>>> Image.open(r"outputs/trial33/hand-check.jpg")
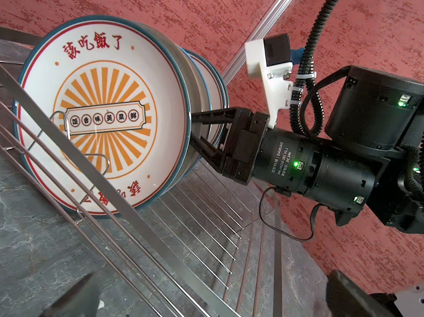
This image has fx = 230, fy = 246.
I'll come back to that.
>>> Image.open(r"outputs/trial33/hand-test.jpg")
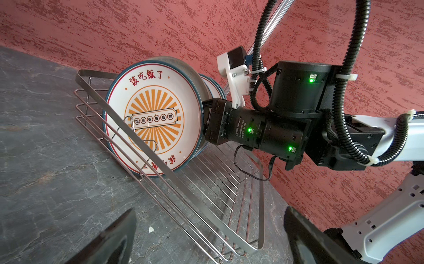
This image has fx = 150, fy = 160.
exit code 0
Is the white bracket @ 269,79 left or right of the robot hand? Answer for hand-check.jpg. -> right
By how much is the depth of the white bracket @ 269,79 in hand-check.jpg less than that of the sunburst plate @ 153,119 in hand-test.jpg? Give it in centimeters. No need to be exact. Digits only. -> 5
